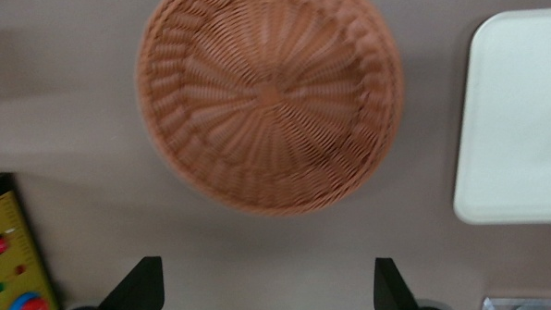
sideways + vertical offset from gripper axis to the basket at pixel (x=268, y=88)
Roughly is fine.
left by 2 centimeters and up by 8 centimeters

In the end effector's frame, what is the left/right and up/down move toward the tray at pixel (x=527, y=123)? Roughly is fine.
right by 29 centimeters and up by 4 centimeters

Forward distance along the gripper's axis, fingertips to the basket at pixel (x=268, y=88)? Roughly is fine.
approx. 29 centimeters

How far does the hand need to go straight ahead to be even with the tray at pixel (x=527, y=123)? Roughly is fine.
approx. 28 centimeters

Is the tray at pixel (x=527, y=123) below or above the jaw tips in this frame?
above

